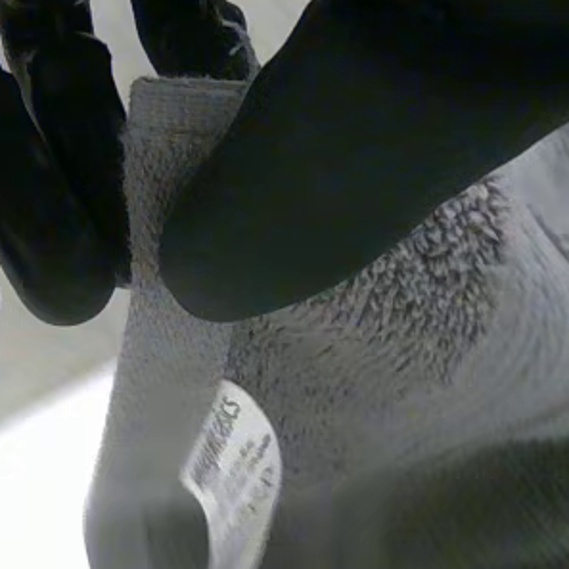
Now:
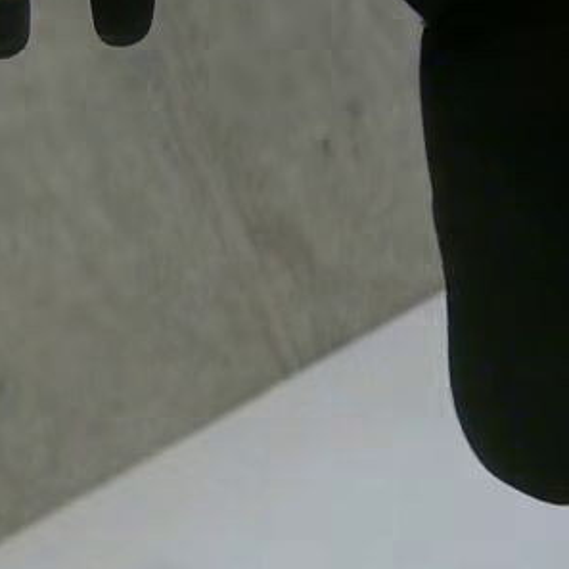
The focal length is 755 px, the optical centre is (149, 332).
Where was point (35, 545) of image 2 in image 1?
out of view
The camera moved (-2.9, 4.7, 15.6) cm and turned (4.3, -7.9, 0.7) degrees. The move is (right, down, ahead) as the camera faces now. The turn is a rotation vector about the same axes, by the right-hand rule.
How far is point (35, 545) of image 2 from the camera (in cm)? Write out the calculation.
Match in image 1: out of view, so can't triangulate
Depth by eye ~ 50.5 cm
